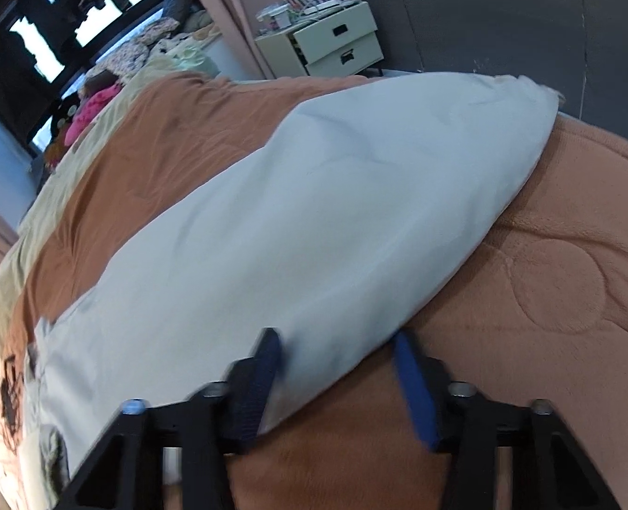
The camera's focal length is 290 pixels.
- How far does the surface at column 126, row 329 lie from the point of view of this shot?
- The camera is 8.1 inches from the surface at column 126, row 329.
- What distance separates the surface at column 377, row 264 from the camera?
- About 4.9 inches from the camera.
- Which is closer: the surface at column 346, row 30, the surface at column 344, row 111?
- I'd say the surface at column 344, row 111.
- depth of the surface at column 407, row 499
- 3.1 inches or so.
